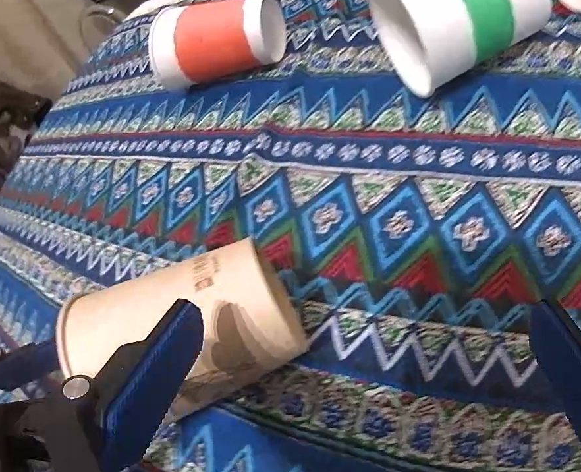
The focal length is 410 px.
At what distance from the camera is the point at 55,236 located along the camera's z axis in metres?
0.31

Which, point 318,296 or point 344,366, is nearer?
point 344,366

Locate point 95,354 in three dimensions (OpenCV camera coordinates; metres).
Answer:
(-0.078, 0.047, 0.141)

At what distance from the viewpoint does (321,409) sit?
0.522 ft

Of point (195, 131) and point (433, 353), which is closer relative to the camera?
point (433, 353)

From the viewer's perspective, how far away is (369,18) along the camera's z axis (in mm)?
274

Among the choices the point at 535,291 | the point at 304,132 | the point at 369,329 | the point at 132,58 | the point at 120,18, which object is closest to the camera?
the point at 535,291

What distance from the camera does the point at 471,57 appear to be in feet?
0.58

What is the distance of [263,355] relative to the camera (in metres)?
0.14

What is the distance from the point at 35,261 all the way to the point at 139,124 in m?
0.15

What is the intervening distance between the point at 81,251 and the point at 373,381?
0.24 m

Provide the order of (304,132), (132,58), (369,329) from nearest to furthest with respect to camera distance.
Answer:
(369,329), (304,132), (132,58)

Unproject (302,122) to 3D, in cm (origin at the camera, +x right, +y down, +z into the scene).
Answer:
(0.7, -7.0, 24.4)

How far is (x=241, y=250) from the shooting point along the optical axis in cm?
14.7

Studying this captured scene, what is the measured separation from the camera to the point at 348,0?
0.29 metres

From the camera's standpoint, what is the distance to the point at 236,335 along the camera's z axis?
13.9 cm

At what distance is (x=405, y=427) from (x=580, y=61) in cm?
22.0

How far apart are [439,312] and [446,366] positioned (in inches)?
0.93

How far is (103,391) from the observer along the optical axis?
0.08 m

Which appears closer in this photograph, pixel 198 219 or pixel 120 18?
pixel 198 219

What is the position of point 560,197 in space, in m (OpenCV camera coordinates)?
(0.120, -0.015, 0.152)

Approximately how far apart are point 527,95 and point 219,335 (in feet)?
0.64

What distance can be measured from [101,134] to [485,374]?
0.37m
